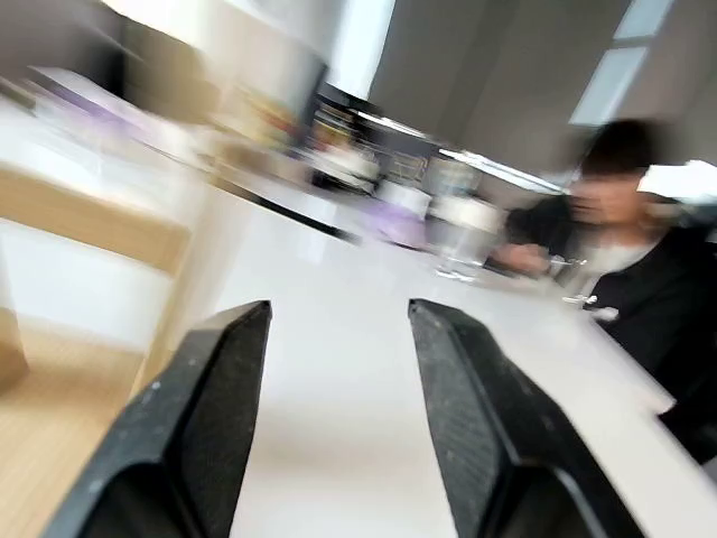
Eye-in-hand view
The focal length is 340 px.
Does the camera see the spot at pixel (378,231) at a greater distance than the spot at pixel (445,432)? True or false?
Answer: True
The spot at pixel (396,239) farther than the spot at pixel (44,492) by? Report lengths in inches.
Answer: 24.4
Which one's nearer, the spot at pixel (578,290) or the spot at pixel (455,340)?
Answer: spot at pixel (455,340)
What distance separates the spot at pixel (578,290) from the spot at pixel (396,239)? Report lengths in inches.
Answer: 20.0
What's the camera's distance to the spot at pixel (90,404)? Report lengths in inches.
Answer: 8.5
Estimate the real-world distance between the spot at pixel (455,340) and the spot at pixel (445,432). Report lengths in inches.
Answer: 0.8
